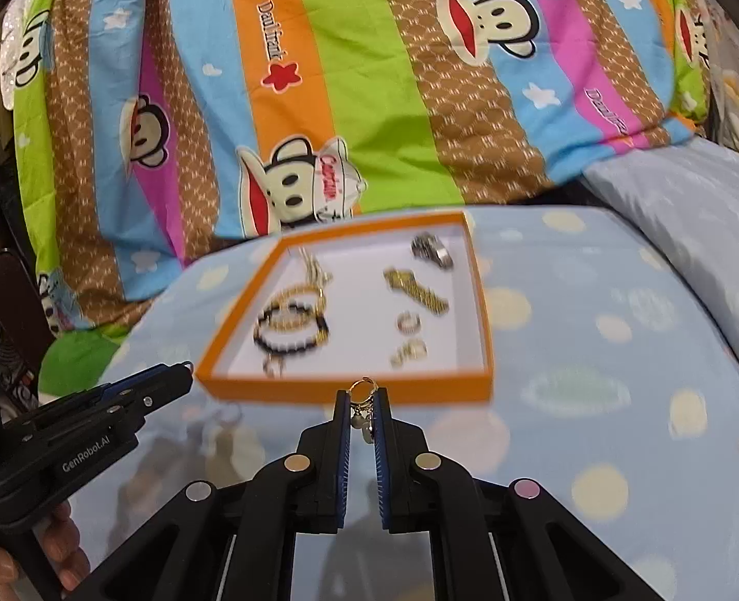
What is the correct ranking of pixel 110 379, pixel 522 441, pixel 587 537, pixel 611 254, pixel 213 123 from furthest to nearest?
pixel 213 123, pixel 110 379, pixel 611 254, pixel 522 441, pixel 587 537

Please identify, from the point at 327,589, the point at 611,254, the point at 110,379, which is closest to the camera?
the point at 327,589

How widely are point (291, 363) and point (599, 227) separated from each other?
350 millimetres

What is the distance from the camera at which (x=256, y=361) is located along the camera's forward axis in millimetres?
253

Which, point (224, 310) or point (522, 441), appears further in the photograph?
point (224, 310)

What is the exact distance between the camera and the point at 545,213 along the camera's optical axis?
0.33 metres

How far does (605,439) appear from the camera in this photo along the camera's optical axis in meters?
0.13

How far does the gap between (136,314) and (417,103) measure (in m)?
0.65

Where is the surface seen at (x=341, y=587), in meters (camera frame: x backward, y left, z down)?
(-0.109, 0.013, 0.140)

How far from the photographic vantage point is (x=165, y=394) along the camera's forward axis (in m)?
0.14

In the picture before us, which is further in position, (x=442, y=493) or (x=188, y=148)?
(x=188, y=148)

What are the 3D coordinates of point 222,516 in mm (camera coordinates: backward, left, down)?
(-57, 35, 51)

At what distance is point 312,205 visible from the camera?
0.47 meters

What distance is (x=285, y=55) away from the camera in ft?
1.42

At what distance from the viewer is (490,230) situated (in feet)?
1.06

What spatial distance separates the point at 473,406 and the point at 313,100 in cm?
50.6

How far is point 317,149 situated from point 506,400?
45.9 centimetres

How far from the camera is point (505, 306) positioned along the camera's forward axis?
234mm

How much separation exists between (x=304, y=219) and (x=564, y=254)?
1.190 feet

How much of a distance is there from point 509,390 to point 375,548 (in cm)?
12.0

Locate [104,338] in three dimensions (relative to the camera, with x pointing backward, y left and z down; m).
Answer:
(-0.468, 0.521, 0.065)

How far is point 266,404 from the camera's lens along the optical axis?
0.21 metres
